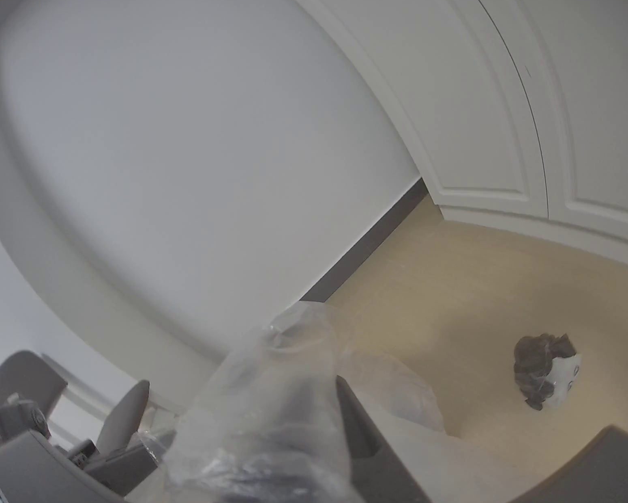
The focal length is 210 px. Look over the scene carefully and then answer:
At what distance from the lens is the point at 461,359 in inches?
14.46

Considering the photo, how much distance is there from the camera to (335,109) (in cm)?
71.3

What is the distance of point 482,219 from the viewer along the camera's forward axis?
1.858 ft

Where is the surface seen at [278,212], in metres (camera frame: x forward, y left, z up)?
(0.732, 0.125, 0.136)

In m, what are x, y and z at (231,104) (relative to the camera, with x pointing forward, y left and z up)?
(0.596, 0.275, 0.493)

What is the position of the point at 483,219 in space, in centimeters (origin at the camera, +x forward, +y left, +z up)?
(56.2, -54.6, 11.3)

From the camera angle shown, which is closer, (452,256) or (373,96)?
(452,256)

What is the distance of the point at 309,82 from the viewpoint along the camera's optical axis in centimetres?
65.8

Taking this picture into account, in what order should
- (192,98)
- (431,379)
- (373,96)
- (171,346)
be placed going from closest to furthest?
(431,379) → (192,98) → (171,346) → (373,96)

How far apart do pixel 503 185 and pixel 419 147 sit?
26.8cm

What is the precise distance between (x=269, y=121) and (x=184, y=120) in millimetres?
285

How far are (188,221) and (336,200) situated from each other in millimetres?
534

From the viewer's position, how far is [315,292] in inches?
33.03

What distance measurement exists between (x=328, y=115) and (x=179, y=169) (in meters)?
0.553

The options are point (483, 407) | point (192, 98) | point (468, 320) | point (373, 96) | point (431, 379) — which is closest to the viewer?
point (483, 407)

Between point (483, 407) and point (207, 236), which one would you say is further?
point (207, 236)

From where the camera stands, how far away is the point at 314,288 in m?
0.834

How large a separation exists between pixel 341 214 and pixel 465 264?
0.473m

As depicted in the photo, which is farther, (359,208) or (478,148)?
(359,208)

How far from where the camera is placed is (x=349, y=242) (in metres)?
0.850

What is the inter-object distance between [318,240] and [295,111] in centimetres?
48.1

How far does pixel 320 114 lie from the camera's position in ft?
2.301

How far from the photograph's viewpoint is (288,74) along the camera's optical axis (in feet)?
2.064
